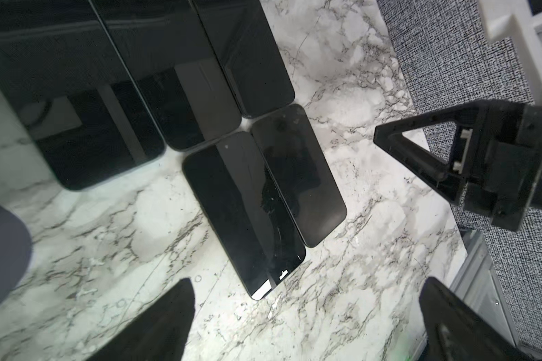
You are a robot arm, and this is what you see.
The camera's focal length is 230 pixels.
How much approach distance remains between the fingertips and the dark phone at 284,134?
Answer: 18.2 centimeters
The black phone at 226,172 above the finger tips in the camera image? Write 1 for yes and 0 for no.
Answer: 1
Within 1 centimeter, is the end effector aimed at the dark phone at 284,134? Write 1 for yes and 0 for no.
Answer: 0
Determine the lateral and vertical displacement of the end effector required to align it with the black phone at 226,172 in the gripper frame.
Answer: left by 7.4 centimeters and down by 2.2 centimeters
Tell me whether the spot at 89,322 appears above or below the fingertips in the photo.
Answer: below
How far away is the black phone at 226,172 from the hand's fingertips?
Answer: 15.4 centimeters
